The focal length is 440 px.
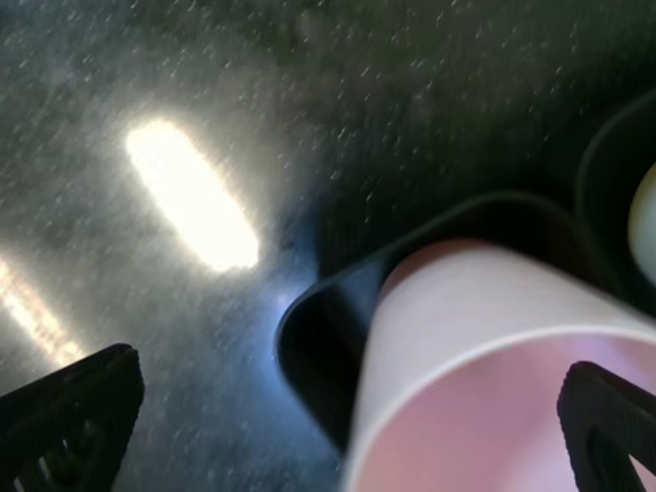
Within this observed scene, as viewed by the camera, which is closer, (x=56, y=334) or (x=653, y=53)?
(x=653, y=53)

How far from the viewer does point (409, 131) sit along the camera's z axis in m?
0.151

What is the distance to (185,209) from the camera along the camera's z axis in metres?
0.160

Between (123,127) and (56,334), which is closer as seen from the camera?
(123,127)

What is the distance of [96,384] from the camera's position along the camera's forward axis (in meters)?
0.088

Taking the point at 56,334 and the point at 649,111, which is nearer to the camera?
the point at 649,111

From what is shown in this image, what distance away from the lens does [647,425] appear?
66mm

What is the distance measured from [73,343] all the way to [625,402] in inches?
7.21

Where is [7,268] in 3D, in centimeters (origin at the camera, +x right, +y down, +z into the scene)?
(-12.3, 0.9, 16.8)

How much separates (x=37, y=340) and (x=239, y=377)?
0.270ft

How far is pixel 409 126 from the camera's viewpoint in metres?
0.150

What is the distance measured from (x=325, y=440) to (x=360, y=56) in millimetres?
148

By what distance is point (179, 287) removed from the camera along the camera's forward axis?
0.550 feet

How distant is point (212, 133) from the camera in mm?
153

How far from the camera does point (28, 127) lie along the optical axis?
15.5 centimetres

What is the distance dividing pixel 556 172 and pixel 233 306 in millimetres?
126

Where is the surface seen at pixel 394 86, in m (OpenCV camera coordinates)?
(0.022, -0.053, 0.147)

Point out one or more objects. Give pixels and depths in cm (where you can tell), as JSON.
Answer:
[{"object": "black holder", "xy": [309, 328], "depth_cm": 16.9}, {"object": "pink cup", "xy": [517, 369]}]
